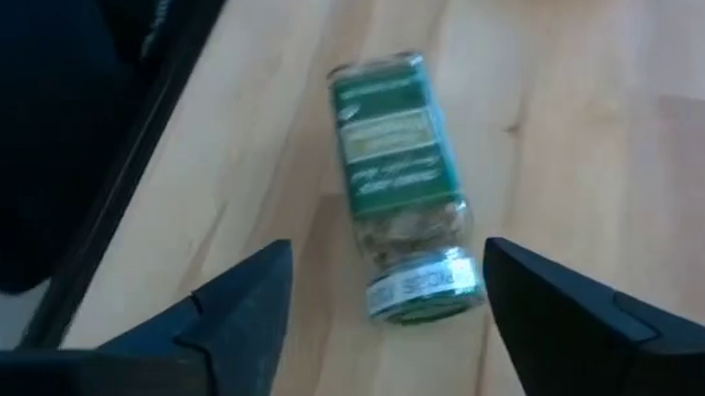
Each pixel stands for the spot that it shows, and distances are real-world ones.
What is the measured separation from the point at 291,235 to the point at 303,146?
0.049 m

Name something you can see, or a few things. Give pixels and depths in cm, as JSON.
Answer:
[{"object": "jar", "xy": [402, 187], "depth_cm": 15.9}]

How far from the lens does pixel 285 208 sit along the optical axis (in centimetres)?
21.0

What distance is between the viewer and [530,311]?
0.085 metres

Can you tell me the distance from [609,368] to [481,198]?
0.451 ft

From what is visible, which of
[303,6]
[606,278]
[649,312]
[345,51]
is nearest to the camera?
[649,312]

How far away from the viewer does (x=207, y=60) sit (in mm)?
259

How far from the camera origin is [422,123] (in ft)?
0.556

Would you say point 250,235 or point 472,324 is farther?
point 250,235

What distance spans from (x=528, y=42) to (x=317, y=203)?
0.468ft

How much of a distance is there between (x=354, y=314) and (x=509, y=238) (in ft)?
0.245

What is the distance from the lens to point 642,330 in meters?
0.063

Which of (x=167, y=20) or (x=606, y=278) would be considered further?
(x=167, y=20)

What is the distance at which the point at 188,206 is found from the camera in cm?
22.0

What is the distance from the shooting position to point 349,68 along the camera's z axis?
0.617 ft

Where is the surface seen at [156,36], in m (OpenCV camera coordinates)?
(-0.128, -0.105, 0.280)

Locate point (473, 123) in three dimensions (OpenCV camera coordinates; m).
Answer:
(0.060, -0.037, 0.214)

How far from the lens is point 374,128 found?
17.2 centimetres
